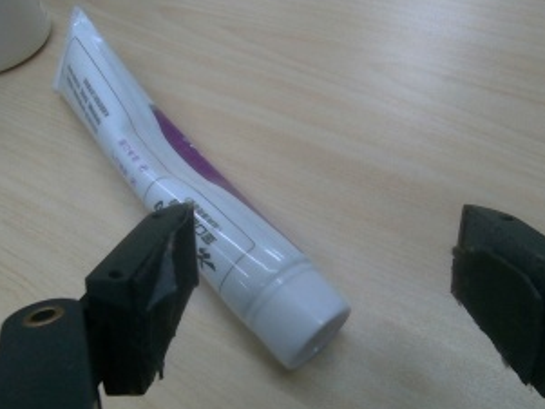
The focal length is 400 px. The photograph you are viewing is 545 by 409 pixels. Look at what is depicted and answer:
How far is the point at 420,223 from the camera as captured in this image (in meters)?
0.158

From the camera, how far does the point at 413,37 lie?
219 millimetres

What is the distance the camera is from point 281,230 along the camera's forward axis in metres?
0.162

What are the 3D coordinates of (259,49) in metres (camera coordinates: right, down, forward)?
(-0.007, -0.089, 0.224)

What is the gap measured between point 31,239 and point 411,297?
15.7cm

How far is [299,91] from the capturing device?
0.204 metres

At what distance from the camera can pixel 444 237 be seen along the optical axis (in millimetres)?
153

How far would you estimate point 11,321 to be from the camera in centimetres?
6.4

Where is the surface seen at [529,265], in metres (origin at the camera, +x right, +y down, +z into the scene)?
(0.047, 0.011, 0.070)

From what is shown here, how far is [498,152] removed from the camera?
0.565ft

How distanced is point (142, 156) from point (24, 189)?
0.077 m

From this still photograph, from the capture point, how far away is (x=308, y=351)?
121 millimetres

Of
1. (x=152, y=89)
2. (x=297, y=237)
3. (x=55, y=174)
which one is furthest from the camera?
(x=152, y=89)

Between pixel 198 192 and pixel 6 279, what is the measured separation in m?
0.091

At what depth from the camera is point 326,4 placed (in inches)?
9.53

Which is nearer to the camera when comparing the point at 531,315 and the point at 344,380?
the point at 531,315

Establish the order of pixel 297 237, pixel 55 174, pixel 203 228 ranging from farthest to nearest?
pixel 55 174, pixel 297 237, pixel 203 228

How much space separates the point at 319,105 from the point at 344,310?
114 mm

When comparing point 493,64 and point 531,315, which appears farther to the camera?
point 493,64

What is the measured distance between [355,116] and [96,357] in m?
0.157

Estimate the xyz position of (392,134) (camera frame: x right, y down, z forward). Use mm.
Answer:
(57, -33, 183)

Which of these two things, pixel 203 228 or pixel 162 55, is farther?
pixel 162 55

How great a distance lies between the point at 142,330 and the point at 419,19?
0.233m
